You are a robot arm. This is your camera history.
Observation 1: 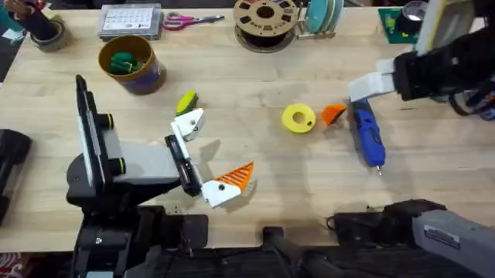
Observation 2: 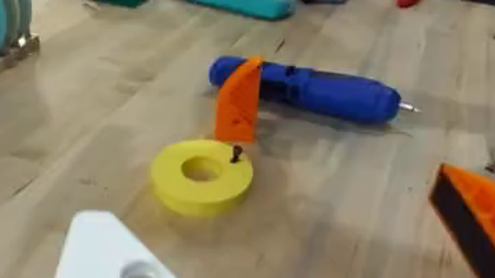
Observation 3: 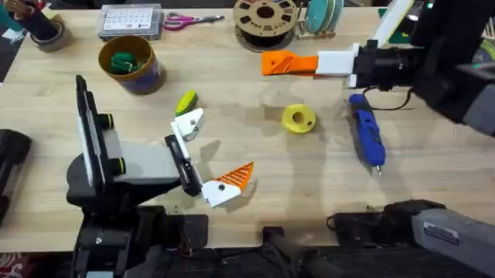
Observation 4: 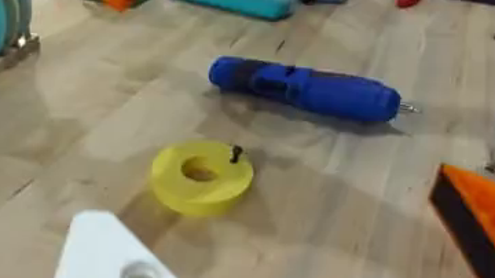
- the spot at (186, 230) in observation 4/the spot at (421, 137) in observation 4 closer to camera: spot at (186, 230) in observation 4
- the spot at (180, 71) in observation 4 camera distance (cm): 61.5
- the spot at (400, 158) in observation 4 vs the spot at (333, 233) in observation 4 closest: spot at (333, 233) in observation 4
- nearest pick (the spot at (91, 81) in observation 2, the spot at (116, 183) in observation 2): spot at (116, 183) in observation 2
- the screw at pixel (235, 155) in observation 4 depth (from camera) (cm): 44.1
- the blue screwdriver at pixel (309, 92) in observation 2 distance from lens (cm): 53.2
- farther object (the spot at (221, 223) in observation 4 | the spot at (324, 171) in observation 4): spot at (324, 171) in observation 4
